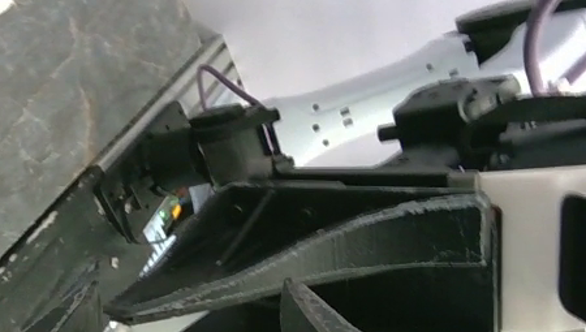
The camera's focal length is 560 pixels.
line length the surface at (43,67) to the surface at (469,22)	0.382 m
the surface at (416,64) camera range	0.541 m
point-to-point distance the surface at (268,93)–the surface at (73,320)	0.787 m
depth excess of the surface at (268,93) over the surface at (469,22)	0.326 m
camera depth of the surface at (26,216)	0.417 m
